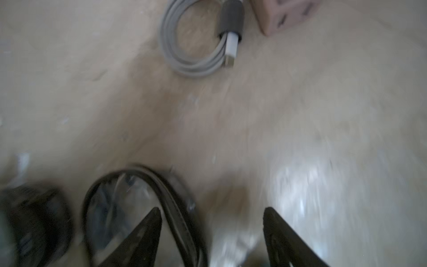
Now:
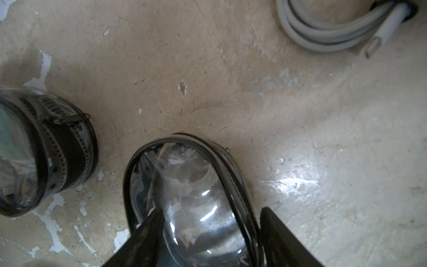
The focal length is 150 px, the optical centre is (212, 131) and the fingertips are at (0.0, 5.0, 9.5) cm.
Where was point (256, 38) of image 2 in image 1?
[164, 83]
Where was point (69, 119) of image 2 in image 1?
[38, 199]
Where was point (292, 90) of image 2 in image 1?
[200, 106]
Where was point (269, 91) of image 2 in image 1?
[185, 113]
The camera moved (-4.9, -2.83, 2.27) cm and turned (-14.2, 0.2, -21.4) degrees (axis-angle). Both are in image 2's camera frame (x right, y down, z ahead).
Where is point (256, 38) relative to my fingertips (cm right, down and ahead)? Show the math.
In image 1: (164, 83)
Lens distortion: small
With the camera's turn undone = (164, 83) rotated by (14.2, -0.2, 21.4) degrees = (188, 21)
Disparity in x = 188 − 256 = -68 px
Pixels from centre = 188 − 212 = -24 px
Depth = (focal length × move right − pixels from centre × move ahead) ÷ disparity = (150 × (-4.9) − (-24) × 2.27) ÷ (-68) = (-735 − (-54.48)) ÷ (-68) = -680.52 ÷ (-68) = 10.0 cm
Right of the camera ≈ 3.0 cm
Down from the camera ≈ -5.8 cm
From the fingertips = (right, down, depth) − fingertips = (3.0, -5.8, 10.0) − (0.0, 5.0, 9.5) = (3.0, -10.8, 0.5) cm
Would the fingertips close on that exact spot? no
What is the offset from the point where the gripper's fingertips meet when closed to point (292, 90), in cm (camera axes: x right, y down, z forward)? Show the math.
In image 1: (200, 106)
Lens distortion: small
With the camera's turn undone = (200, 106) rotated by (14.2, -0.2, 21.4) degrees = (217, 63)
Disparity in x = 217 − 292 = -75 px
Pixels from centre = 217 − 212 = 5 px
Depth = (focal length × move right − pixels from centre × move ahead) ÷ disparity = (150 × (-4.9) − 5 × 2.27) ÷ (-75) = (-735 − 11.35) ÷ (-75) = -746.35 ÷ (-75) = 10.0 cm
Right of the camera = (x − centre x) × depth ÷ focal length = (292 − 212) × 10.0 ÷ 150 = 5.3 cm
Down from the camera = (y − centre y) × depth ÷ focal length = (90 − 131) × 10.0 ÷ 150 = -2.7 cm
From the fingertips = (right, down, depth) − fingertips = (5.3, -2.7, 10.0) − (0.0, 5.0, 9.5) = (5.3, -7.7, 0.5) cm
Would the fingertips close on that exact spot? no
